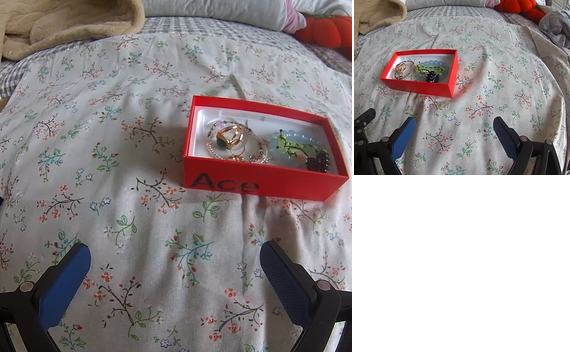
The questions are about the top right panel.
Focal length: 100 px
**Question:** Which is nearest the camera out of the point at (531, 61) and the point at (502, 24)?
**Answer:** Checking the point at (531, 61) against the point at (502, 24), the one with less depth is the point at (531, 61).

**Question:** Estimate the distance between the camera and the point at (431, 104). Answer in m.
**Answer:** Along the camera's viewing axis, the point at (431, 104) is 0.209 m out.

**Question:** Given the point at (411, 108) and the point at (401, 12), return the one farther from the camera.
**Answer:** Comparing the point at (401, 12) and the point at (411, 108), the more distant object is the point at (401, 12).

**Question:** How far does the point at (472, 137) lie from the point of view of this shot (m)?
**Answer:** The point at (472, 137) sits 0.175 m from the camera.

**Question:** Distance between the point at (531, 61) and the point at (411, 108) please
Answer in m.
**Answer:** The point at (531, 61) and the point at (411, 108) are 0.382 m apart.

**Question:** Say the depth of the point at (527, 60). Answer in m.
**Answer:** From the lens, the point at (527, 60) is about 0.279 m away.

**Question:** how far between the point at (527, 60) and the point at (502, 24)
Answer in m.
**Answer:** From the point at (527, 60) to the point at (502, 24) it is 0.224 m.

